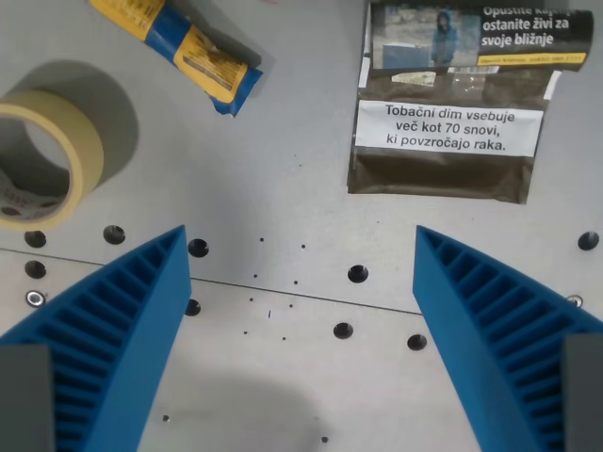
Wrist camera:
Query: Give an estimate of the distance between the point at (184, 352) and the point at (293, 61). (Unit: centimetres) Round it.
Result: 28 cm
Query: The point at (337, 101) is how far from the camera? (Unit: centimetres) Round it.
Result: It's 44 cm away.
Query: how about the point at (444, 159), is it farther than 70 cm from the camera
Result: nope
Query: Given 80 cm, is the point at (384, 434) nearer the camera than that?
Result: yep
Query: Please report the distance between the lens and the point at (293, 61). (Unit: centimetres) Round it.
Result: It's 42 cm away.
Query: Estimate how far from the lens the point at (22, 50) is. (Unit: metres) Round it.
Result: Looks like 0.42 m.
